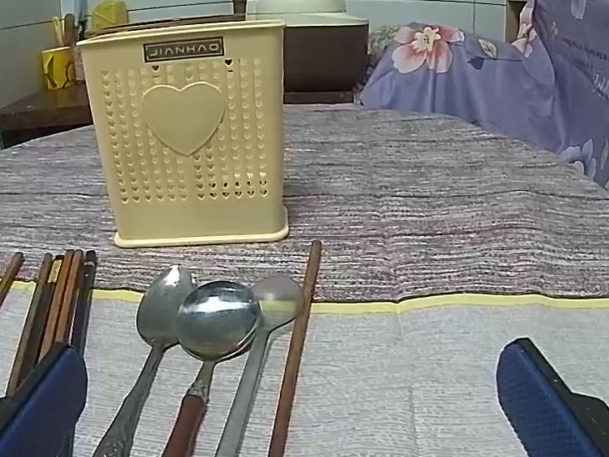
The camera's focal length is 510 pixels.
Input: Which is farther from the spot the photo was taken from, the chopsticks located at (57, 327) or the woven lilac cloth located at (373, 452)?
Output: the chopsticks
Input: Does the perforated cream plastic holder located at (189, 135) stretch wider than 5 centimetres?
Output: yes
Input: Where along the depth axis is the perforated cream plastic holder located at (189, 135), counting from the camera? Use centimeters.
Output: 34.2 centimetres
